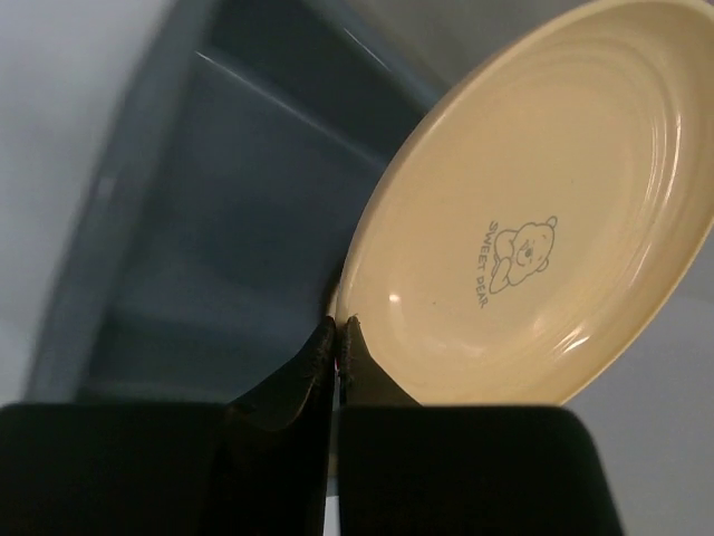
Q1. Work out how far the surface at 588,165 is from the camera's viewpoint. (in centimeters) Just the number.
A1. 17.7

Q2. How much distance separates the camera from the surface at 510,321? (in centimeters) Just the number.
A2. 21.0

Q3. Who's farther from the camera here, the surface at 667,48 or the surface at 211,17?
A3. surface at 211,17

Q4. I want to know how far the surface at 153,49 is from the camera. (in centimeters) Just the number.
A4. 34.4

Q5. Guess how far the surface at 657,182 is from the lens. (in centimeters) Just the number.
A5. 19.9

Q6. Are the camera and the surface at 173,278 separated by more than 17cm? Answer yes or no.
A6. yes

